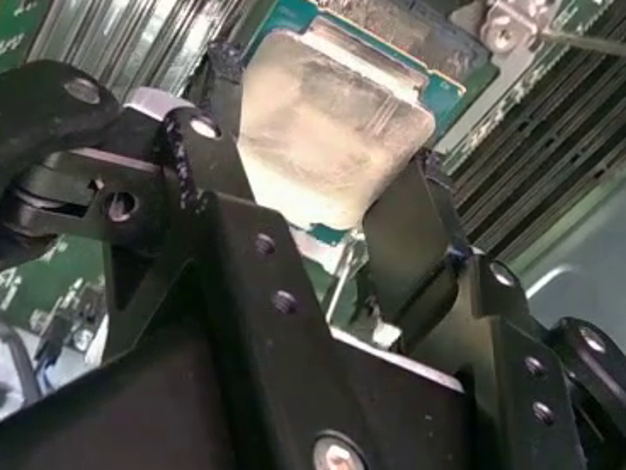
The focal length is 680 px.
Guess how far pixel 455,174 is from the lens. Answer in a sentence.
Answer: Along the camera's viewing axis, pixel 455,174 is 20.1cm out.
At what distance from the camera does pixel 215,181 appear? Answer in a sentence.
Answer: In this image, the depth of pixel 215,181 is roughly 9.9cm.
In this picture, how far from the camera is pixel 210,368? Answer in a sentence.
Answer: The estimated depth of pixel 210,368 from the camera is 7.4cm.
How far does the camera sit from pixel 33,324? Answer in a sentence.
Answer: The z-distance from the camera to pixel 33,324 is 23.9cm.
